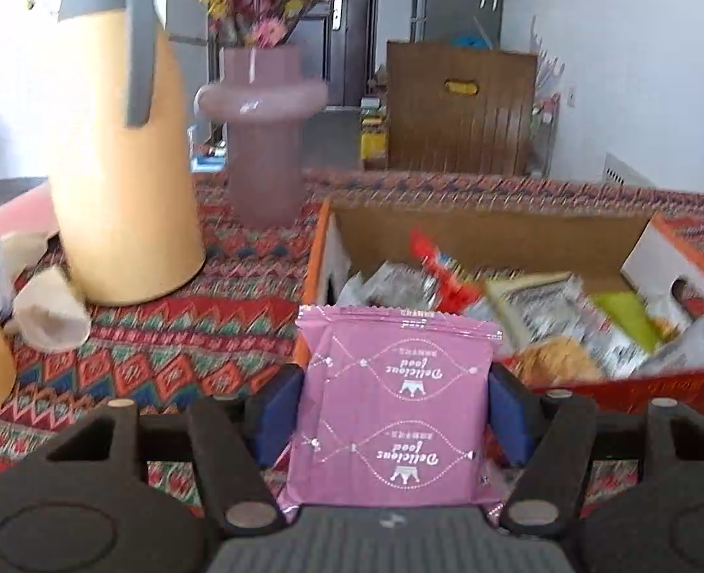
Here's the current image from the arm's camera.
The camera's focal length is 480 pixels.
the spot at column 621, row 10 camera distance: 128.3 cm.
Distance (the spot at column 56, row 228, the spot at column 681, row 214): 87.1 cm.
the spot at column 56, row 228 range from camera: 50.6 cm.
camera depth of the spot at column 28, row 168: 267.1 cm.
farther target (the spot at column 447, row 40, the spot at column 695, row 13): The spot at column 447, row 40.
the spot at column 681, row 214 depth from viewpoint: 60.8 cm.
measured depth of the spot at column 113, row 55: 30.2 cm.
